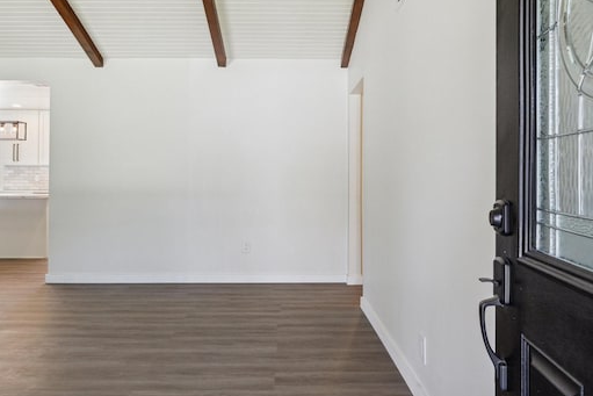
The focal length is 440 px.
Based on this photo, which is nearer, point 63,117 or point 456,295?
point 456,295

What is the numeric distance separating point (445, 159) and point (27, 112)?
9.27 metres

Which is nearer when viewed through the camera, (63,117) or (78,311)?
(78,311)

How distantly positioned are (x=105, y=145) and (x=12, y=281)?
1904 mm

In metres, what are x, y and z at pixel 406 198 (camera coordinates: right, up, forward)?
(0.65, 0.00, 2.63)

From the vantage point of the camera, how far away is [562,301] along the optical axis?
2.46 feet

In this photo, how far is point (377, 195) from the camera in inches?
137

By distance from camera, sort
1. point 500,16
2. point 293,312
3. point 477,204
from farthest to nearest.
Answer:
point 293,312 → point 477,204 → point 500,16

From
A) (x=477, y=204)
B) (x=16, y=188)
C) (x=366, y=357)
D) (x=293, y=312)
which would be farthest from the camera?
(x=16, y=188)

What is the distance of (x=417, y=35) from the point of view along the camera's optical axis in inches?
94.6

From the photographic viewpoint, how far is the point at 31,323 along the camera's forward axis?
371cm

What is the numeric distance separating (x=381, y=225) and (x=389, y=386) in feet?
3.82

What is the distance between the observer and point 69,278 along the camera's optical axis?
5.13 metres

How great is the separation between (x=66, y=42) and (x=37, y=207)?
9.04 feet

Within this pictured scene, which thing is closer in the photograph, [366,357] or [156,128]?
[366,357]

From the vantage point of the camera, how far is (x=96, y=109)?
5.06 m

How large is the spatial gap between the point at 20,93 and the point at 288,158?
17.0 feet

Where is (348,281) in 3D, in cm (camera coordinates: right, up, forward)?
(59, -95, 509)

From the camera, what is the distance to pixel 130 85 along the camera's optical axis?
506 cm

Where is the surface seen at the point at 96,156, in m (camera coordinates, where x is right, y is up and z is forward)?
(-2.29, 0.48, 5.09)

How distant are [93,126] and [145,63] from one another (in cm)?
93

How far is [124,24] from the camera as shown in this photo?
4.52 m

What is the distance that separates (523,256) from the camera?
89cm
